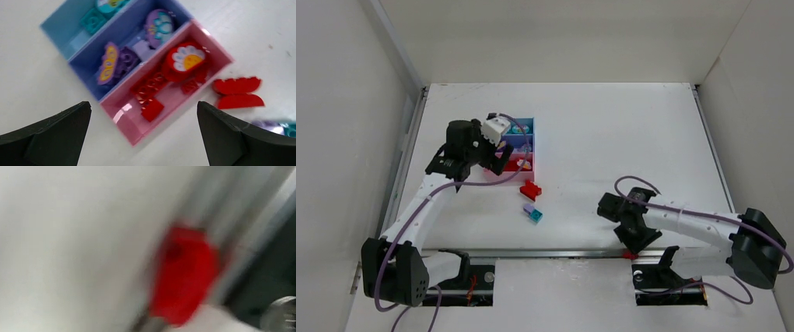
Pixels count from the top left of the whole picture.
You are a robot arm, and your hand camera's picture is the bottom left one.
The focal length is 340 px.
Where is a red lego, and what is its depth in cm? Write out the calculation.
Location: (182, 271)
Edges: (161, 318), (204, 232)
Span in pixels = sqrt((204 - 161)^2 + (318 - 232)^2) = 96 px
True span: about 5.0 cm
Depth = focal length * true span / span in pixels = 340 * 5.0 / 96 = 17.7 cm
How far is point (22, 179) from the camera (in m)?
0.138
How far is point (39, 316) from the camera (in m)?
0.176
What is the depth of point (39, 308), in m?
0.174
